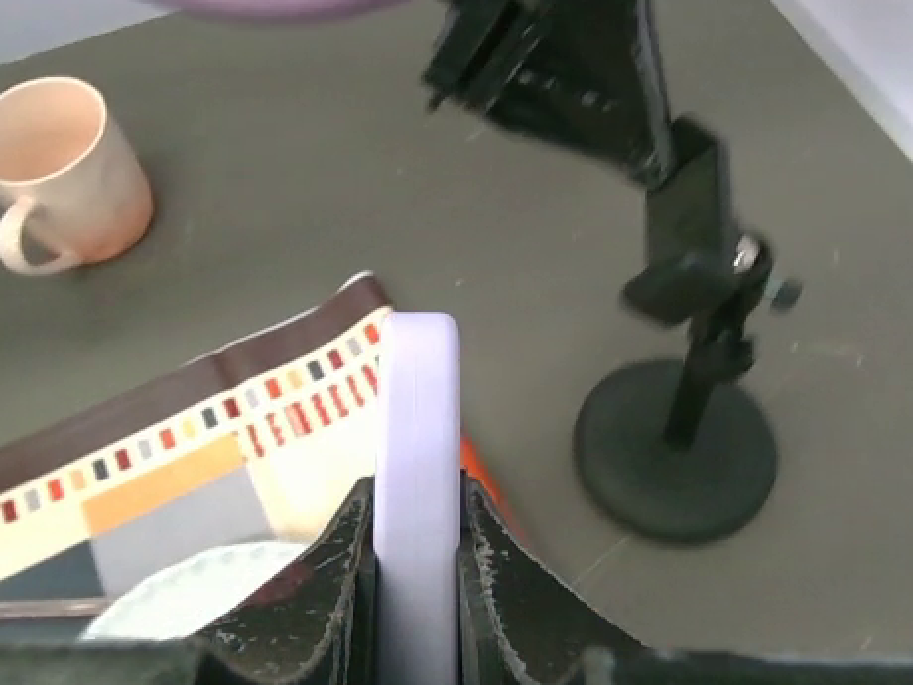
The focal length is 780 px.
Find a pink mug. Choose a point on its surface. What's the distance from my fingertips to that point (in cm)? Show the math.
Where the fingertips would meet: pixel (424, 497), depth ~ 14.9 cm
Pink mug: pixel (44, 145), depth ~ 50.2 cm
Forward = object depth - fingertip depth = 50.2 - 14.9 = 35.3 cm
Right of the fingertips ~ -25.7 cm
Down from the fingertips ~ -18.0 cm
Distance = sqrt(forward**2 + right**2 + down**2) = sqrt(35.3**2 + (-25.7)**2 + (-18.0)**2) = 47.2 cm
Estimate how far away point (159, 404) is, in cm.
47.8
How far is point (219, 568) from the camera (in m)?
0.392
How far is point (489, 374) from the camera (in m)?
0.476
